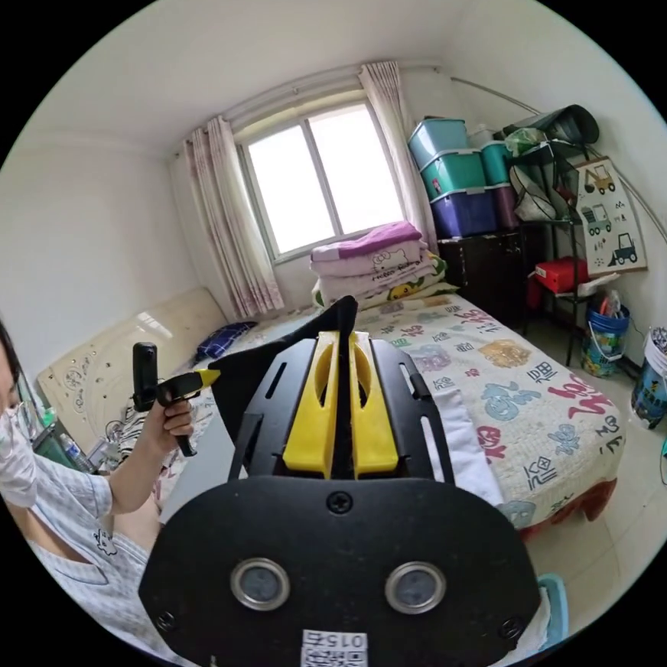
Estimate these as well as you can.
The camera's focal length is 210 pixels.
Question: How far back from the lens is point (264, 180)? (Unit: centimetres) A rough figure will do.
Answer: Looks like 177 cm.

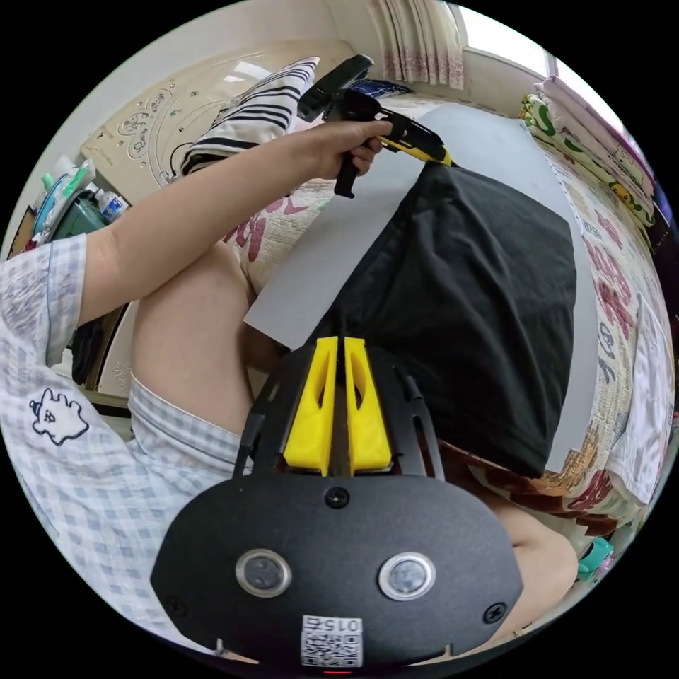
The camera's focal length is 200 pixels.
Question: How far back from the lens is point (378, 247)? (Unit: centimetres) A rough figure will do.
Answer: Looks like 19 cm.

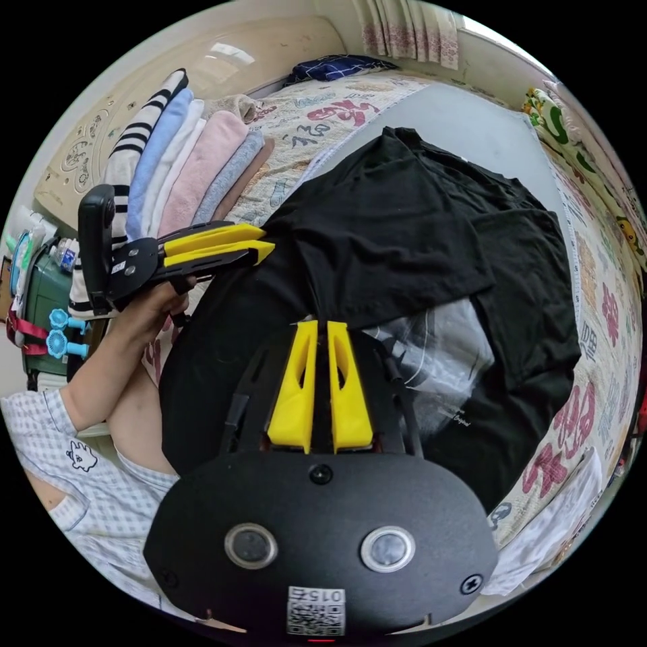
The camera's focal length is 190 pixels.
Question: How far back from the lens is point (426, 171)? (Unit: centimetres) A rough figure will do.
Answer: Looks like 17 cm.

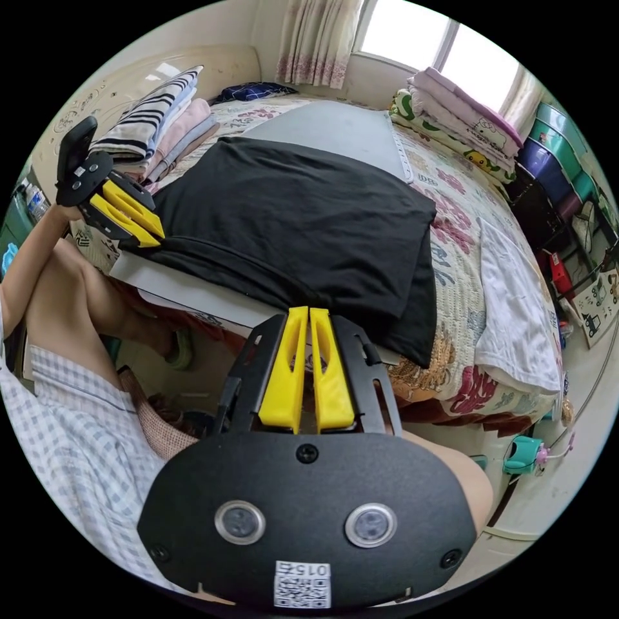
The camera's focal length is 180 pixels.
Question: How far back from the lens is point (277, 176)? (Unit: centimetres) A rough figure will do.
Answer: Looks like 22 cm.

